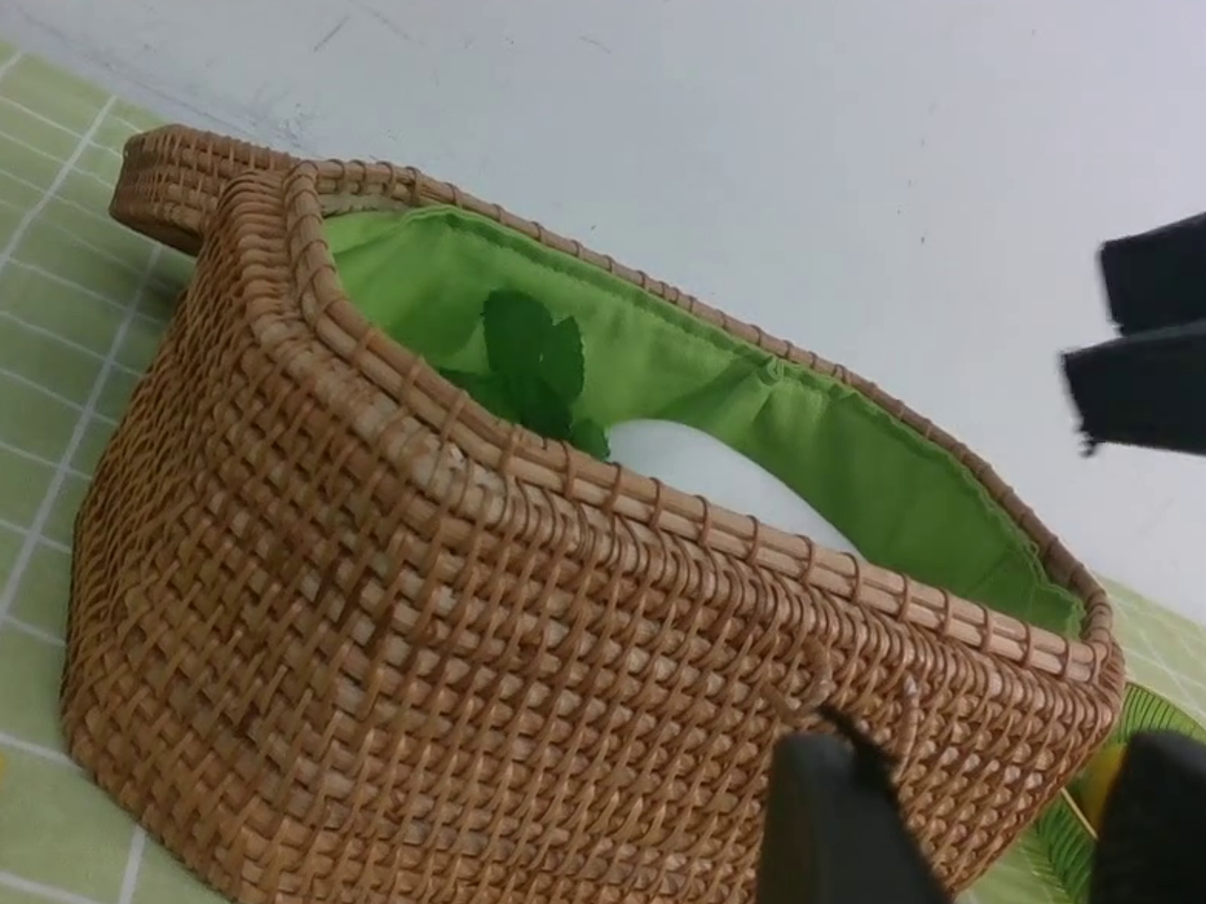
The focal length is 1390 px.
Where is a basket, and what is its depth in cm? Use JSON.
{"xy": [454, 648], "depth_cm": 28.3}
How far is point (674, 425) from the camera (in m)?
0.420
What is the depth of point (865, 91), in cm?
70.6
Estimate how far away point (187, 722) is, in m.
0.305
